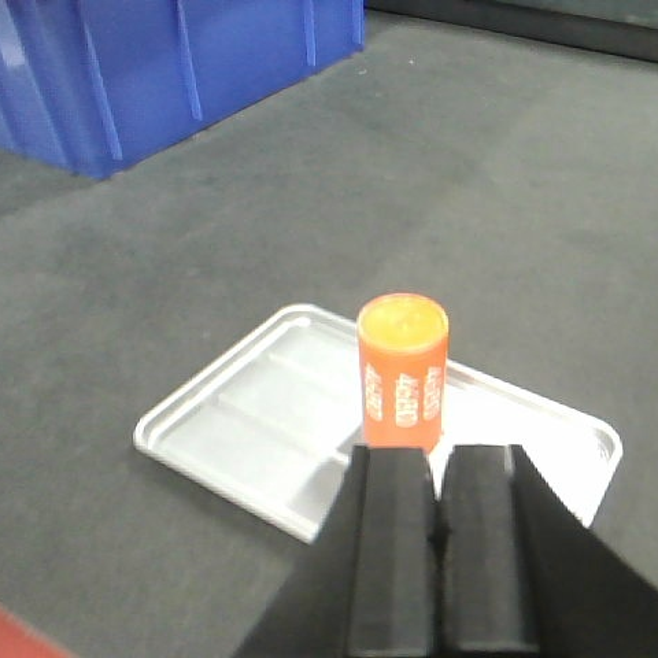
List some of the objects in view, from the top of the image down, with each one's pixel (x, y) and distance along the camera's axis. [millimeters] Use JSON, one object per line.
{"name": "orange cylindrical container", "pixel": [403, 337], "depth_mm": 327}
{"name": "silver metal tray", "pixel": [270, 425], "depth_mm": 382}

